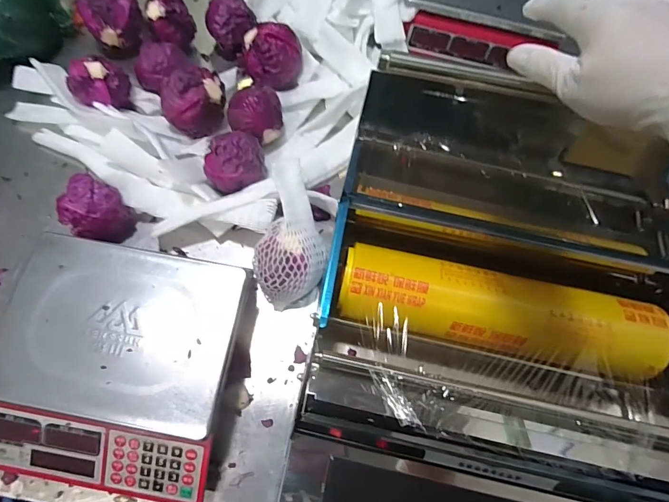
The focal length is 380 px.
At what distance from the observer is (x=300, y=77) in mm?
746

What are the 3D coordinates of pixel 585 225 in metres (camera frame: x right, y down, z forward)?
(0.398, -0.038, 0.665)

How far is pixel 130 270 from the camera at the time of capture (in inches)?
18.82

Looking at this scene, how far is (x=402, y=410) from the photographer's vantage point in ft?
1.297

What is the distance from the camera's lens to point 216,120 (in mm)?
656

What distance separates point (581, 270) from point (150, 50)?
837 millimetres

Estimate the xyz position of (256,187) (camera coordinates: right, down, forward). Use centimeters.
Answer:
(-12.9, -10.2, 61.1)

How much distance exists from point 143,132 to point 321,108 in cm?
32.1

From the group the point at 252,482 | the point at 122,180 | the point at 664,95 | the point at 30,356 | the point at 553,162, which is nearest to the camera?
the point at 664,95

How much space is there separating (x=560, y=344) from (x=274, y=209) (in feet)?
1.386

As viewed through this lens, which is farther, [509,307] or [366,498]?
[509,307]

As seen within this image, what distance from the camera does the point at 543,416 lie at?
420 mm

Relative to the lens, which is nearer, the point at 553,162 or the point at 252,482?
the point at 252,482

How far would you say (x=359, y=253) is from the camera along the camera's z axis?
0.514 m

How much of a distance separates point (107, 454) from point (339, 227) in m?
0.403

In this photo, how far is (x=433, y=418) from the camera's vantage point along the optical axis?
39.7cm

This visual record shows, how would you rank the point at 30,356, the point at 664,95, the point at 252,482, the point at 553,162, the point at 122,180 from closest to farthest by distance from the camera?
1. the point at 664,95
2. the point at 30,356
3. the point at 252,482
4. the point at 122,180
5. the point at 553,162

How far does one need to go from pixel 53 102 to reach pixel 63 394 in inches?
21.00

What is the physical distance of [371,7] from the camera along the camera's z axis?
0.760 m

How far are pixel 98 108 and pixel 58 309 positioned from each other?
362mm

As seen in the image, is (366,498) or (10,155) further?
(10,155)

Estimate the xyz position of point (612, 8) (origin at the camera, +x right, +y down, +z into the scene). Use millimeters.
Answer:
(174, -152, 272)

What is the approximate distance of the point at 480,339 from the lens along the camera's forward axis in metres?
0.511
